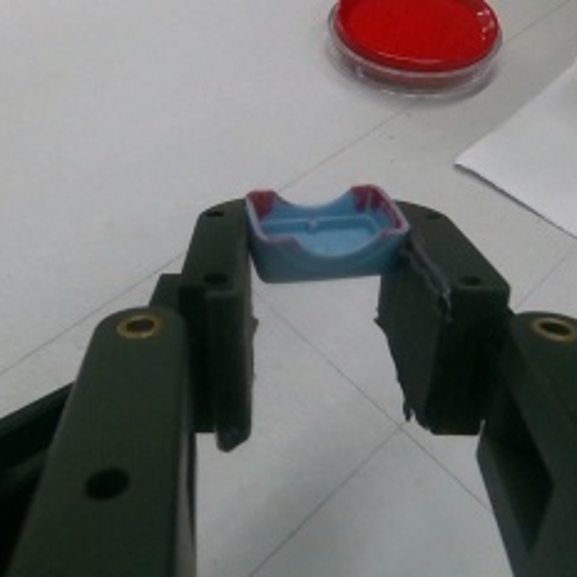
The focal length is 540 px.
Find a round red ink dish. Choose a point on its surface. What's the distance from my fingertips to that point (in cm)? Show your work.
Where the fingertips would meet: at (305, 275), depth ~ 10.8 cm
Round red ink dish: at (419, 46), depth ~ 24.1 cm
Ahead = object depth - fingertip depth = 24.1 - 10.8 = 13.3 cm
Right of the fingertips ~ 5.7 cm
Down from the fingertips ~ -10.9 cm
Total distance = sqrt(ahead**2 + right**2 + down**2) = sqrt(13.3**2 + 5.7**2 + (-10.9)**2) = 18.1 cm
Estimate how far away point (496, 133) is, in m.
0.227
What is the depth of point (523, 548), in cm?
6.9
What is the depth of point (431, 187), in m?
0.209
